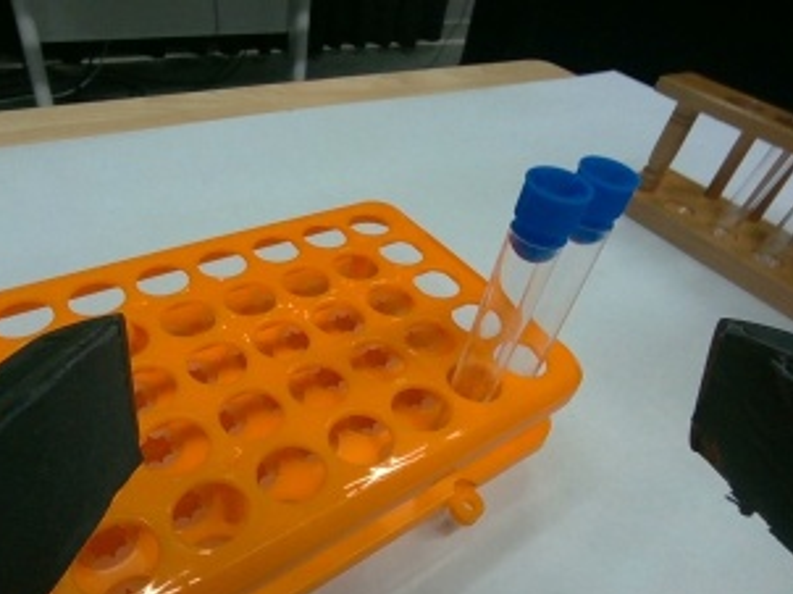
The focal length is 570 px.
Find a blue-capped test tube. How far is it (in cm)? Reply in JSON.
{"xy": [555, 198], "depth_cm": 13.1}
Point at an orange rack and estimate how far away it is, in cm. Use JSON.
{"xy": [316, 440], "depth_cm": 15.8}
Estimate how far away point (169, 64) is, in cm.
202.6
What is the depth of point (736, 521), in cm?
21.4
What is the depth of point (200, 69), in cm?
204.3
